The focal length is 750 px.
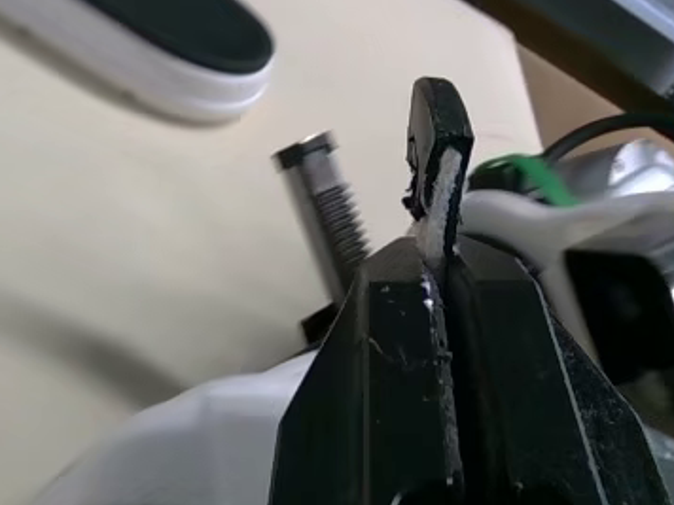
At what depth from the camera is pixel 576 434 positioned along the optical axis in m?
0.062

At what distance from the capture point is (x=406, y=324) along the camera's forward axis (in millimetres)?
72

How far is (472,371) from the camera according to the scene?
6.9cm

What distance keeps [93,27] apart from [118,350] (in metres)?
0.124

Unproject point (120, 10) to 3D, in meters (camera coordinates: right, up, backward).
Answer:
(-0.077, 0.087, -0.262)

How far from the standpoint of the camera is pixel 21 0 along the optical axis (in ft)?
0.830

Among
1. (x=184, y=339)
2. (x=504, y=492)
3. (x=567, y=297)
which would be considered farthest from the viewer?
(x=184, y=339)

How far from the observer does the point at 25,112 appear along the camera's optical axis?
9.46 inches

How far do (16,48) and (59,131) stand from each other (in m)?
0.043

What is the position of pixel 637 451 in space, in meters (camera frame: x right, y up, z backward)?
(0.026, -0.017, -0.063)

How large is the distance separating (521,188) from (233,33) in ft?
0.507

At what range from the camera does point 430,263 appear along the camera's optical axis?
0.088 m

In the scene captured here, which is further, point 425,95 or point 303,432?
point 425,95

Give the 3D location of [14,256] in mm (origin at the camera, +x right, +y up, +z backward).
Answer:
(-85, -1, -198)

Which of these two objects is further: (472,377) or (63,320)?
(63,320)

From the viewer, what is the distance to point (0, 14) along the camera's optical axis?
0.842 feet

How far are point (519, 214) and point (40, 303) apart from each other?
0.400 ft

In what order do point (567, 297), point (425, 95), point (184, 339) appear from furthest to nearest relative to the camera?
1. point (184, 339)
2. point (567, 297)
3. point (425, 95)

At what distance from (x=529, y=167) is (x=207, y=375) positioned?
0.106 m

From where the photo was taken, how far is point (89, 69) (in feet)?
0.872

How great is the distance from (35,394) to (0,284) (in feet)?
0.107

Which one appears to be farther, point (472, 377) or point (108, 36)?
point (108, 36)

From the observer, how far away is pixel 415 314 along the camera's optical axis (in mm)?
73
